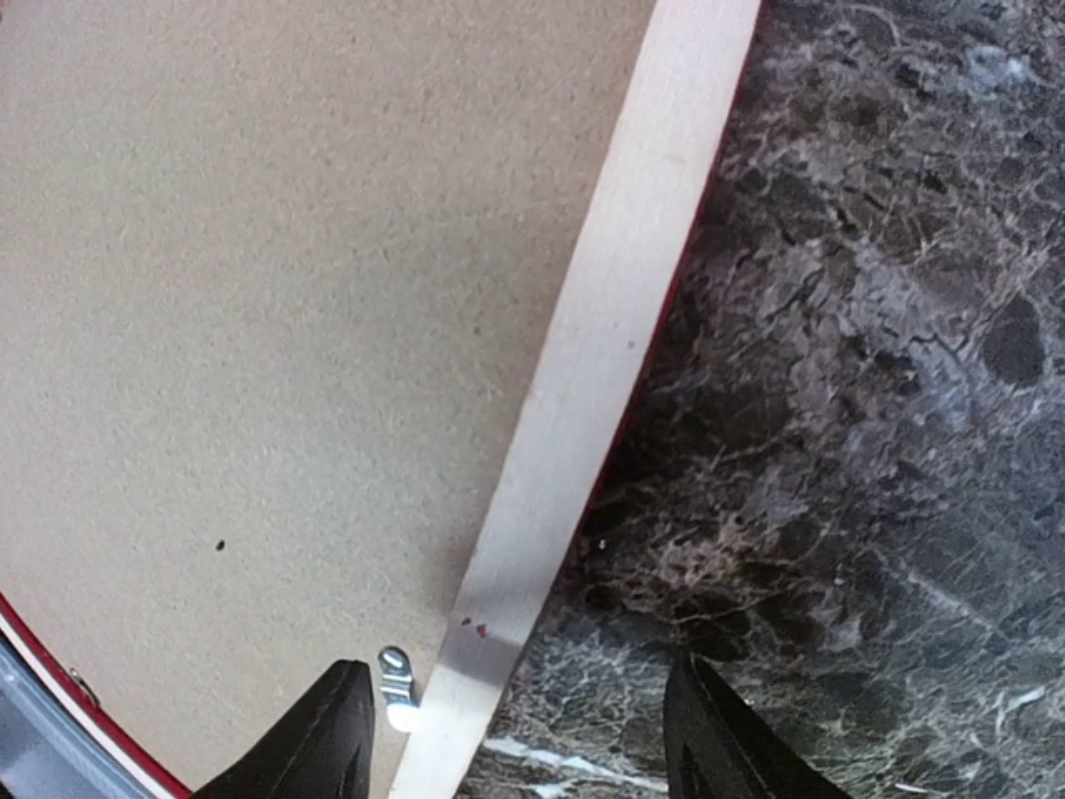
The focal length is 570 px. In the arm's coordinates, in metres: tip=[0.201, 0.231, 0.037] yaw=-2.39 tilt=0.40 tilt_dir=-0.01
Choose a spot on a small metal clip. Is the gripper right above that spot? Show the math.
Small metal clip: at (396, 686)
Going straight down, the gripper lands at: (556, 616)
Offset right in the image ≈ -0.036 m
Offset up in the image ≈ -0.022 m
Image right, in the arm's axes = (cos(yaw), sin(yaw)) = (cos(-2.39), sin(-2.39)) = (-0.731, -0.683)
Image up, in the arm's axes = (-sin(yaw), cos(yaw)) = (0.683, -0.731)
Move = offset right * image right + offset up * image up = -0.036 * (-0.731, -0.683) + (-0.022) * (0.683, -0.731) = (0.011, 0.041) m
Goal = tip + move = (0.201, 0.231) + (0.011, 0.041) = (0.212, 0.272) m
Distance to move = sqrt(0.011^2 + 0.041^2) = 0.042 m
Lined up (within 0.02 m)? 0.042 >= 0.02, so no
